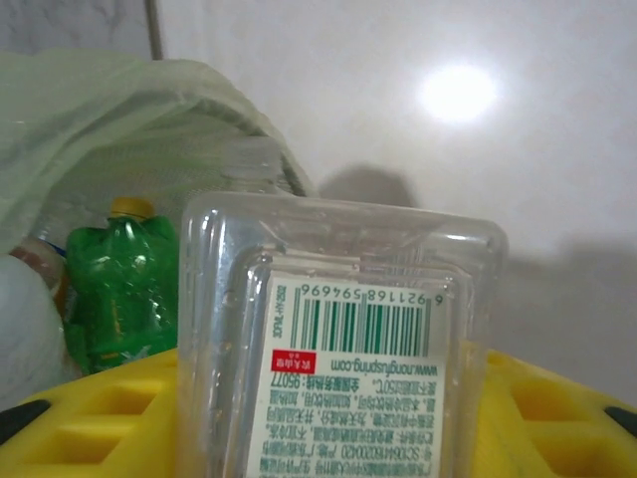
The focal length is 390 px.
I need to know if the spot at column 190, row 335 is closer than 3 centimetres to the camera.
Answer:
No
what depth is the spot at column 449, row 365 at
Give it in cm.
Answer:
6.4
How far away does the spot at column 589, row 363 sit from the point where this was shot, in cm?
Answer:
38.5
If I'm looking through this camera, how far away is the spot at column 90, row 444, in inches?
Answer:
2.4
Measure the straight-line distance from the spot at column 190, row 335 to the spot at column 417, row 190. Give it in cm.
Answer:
38.4
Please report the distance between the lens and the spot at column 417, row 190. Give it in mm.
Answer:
421
